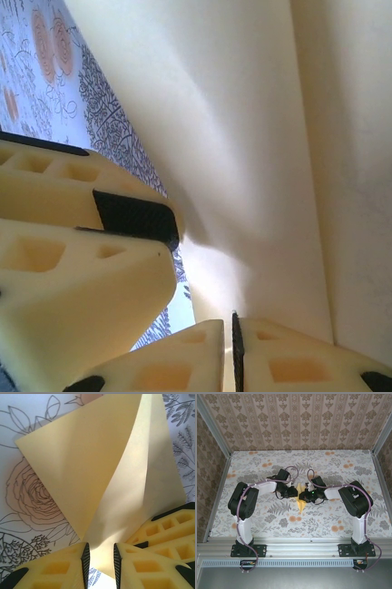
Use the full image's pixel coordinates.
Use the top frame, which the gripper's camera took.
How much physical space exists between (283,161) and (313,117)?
0.01m

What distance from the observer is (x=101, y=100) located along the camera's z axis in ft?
0.50

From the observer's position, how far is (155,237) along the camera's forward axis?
0.340 ft

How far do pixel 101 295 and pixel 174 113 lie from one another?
0.163ft

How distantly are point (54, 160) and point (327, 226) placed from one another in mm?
80

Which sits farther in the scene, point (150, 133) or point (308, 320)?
point (150, 133)

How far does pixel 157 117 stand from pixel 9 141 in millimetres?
46

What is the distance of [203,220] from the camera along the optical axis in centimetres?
9.8

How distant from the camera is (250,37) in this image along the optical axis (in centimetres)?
6.6

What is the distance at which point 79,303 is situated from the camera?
0.213 feet

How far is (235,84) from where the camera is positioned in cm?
7.2

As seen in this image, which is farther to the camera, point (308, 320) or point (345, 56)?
point (308, 320)

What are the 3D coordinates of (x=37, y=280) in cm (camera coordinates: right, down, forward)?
(-2.7, 1.5, 6.4)

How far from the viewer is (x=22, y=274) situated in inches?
2.55

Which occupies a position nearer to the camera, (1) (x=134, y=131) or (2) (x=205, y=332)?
(2) (x=205, y=332)

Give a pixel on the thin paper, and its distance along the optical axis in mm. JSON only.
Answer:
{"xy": [370, 163], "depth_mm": 54}

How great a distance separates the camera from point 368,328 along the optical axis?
63 millimetres

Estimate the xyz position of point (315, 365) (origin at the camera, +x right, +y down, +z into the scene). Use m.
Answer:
(0.023, 0.033, 0.067)
